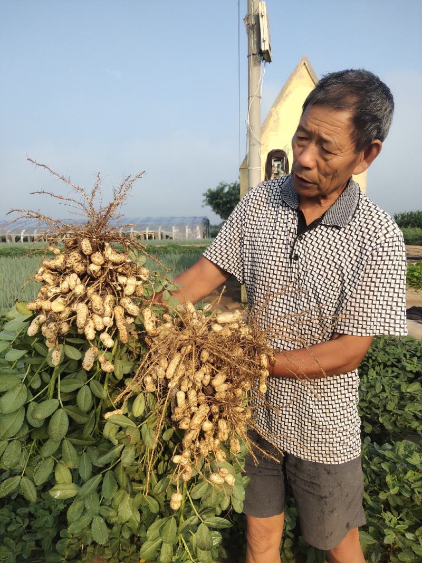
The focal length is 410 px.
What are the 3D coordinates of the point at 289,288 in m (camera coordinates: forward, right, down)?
(1.26, 0.24, 0.02)

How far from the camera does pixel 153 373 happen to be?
35.1 inches

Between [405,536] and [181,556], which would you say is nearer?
[181,556]

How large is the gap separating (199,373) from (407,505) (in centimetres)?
132

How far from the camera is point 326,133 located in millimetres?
1106

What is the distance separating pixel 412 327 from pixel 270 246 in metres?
4.02

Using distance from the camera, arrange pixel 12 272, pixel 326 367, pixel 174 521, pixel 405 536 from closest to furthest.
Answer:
pixel 174 521, pixel 326 367, pixel 405 536, pixel 12 272

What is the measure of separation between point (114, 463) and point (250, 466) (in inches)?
25.9

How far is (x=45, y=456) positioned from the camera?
3.08ft

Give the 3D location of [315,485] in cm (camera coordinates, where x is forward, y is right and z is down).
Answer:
(132, 33, 65)

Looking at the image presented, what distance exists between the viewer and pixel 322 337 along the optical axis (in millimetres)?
1230

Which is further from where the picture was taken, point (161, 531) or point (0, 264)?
point (0, 264)

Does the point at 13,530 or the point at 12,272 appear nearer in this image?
the point at 13,530

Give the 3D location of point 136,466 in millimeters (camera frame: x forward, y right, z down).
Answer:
(966, -174, 433)

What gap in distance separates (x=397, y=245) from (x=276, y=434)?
66 centimetres

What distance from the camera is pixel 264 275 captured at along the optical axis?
1310mm

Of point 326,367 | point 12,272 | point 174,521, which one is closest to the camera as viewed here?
point 174,521

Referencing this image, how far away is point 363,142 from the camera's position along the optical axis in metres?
1.15

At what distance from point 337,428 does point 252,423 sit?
38 centimetres

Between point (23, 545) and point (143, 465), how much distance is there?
115 centimetres

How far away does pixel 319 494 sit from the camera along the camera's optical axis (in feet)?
4.33

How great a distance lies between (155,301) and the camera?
1011 mm

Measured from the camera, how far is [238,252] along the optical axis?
1.41 m
